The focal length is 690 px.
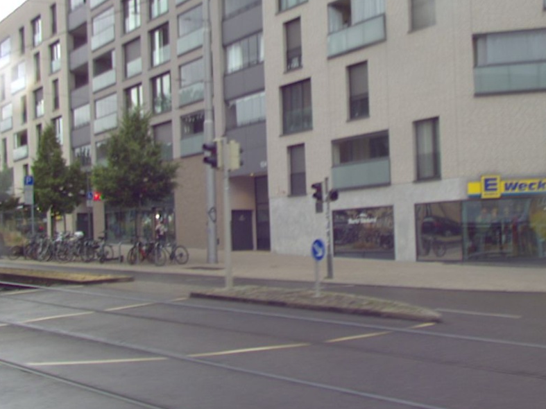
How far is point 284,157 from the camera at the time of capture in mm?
32963

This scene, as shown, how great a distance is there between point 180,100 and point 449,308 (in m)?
28.9

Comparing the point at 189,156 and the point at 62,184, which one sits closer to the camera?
the point at 62,184

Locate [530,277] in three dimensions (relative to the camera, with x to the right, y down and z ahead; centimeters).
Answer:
(859, 238, 2308)

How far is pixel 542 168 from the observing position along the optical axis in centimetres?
2481

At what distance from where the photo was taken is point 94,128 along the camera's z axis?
48940 millimetres

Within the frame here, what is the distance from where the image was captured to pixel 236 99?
3629cm

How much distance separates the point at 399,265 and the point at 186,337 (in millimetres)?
18566

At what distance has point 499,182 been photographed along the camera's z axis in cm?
2480

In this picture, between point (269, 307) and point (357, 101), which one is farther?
point (357, 101)

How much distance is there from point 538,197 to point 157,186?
49.2ft

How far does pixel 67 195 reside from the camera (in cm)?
3653

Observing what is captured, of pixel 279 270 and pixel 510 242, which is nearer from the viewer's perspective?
pixel 279 270

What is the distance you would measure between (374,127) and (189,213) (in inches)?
567

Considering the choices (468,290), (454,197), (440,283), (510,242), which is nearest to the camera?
(468,290)

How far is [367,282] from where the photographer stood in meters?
21.2

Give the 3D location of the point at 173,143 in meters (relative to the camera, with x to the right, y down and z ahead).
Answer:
(-5.91, -3.51, 41.01)

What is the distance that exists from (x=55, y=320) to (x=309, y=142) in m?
20.8

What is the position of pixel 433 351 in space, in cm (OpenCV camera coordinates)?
(202, 180, 865)

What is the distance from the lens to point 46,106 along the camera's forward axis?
2190 inches

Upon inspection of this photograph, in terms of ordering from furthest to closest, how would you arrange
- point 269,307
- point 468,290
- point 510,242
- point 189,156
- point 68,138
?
point 510,242
point 68,138
point 189,156
point 468,290
point 269,307

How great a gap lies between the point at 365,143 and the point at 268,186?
10826 millimetres

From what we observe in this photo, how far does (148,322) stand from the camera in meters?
11.9
